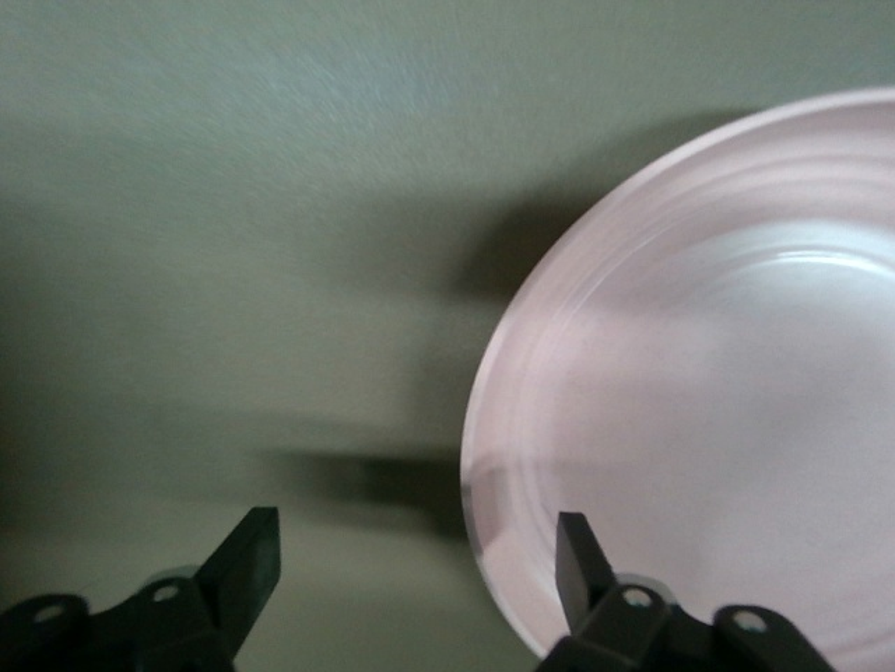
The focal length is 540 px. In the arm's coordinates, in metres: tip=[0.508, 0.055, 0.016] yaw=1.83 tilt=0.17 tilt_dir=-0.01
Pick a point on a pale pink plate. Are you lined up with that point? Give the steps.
Pale pink plate: at (699, 392)
Where the gripper would land: (424, 507)
Error right in the picture ≈ 0.088 m
Error up in the picture ≈ 0.042 m
Picture right, in the arm's axes = (cos(yaw), sin(yaw)) = (cos(1.83), sin(1.83)) = (-0.256, 0.967)
Picture up, in the arm's axes = (-sin(yaw), cos(yaw)) = (-0.967, -0.256)
Move = error right × picture right + error up × picture up = 0.088 × (-0.256, 0.967) + 0.042 × (-0.967, -0.256) = (-0.063, 0.074) m
Goal = tip + move = (0.508, 0.055) + (-0.063, 0.074) = (0.445, 0.129) m
Length of the move = √((-0.063)² + 0.074²) = 0.097 m
Lined up (within 0.02 m)? 0.097 ≥ 0.02, so no
